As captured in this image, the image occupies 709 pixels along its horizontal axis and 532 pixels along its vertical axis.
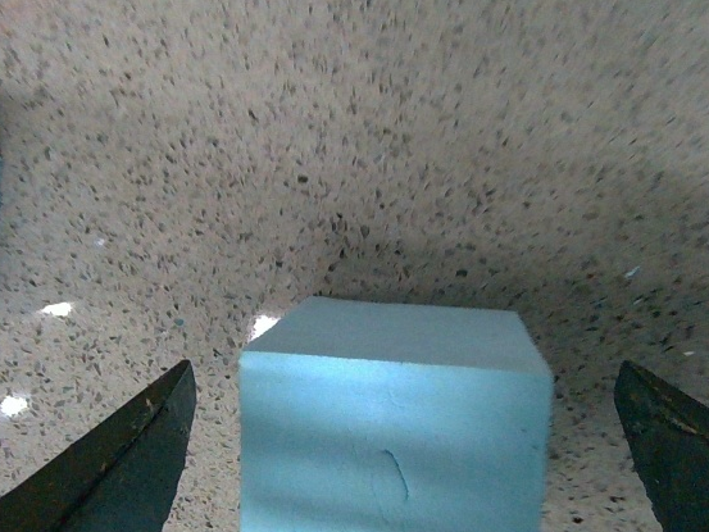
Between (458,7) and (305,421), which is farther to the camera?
(458,7)

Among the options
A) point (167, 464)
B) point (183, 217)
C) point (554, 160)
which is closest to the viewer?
point (167, 464)

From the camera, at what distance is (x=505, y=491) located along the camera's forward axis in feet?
0.28

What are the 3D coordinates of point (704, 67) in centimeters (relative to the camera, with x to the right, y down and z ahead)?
(9.2, -5.2, 13.2)

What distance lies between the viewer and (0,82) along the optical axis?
17.2 cm

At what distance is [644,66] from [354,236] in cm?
9.1

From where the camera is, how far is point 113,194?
166 mm

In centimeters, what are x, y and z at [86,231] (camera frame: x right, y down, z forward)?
(-8.9, -1.2, 16.8)

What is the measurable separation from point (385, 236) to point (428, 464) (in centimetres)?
7.5

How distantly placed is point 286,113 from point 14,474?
0.16 meters

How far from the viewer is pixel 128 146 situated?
0.16 m

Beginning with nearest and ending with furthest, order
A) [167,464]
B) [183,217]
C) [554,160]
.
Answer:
[167,464] → [554,160] → [183,217]

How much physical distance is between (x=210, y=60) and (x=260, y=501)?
0.13m

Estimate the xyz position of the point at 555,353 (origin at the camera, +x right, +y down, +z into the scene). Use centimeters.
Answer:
(5.6, 2.4, 14.2)

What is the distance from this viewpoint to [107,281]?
168mm

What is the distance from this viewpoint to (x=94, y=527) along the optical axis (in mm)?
67

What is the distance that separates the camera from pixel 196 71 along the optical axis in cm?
15.8

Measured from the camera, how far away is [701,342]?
13.6 centimetres

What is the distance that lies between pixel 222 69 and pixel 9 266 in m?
0.10

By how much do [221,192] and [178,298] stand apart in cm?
3.6

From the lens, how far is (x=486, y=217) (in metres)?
0.14

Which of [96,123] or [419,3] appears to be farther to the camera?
[96,123]

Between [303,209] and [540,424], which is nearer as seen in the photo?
[540,424]
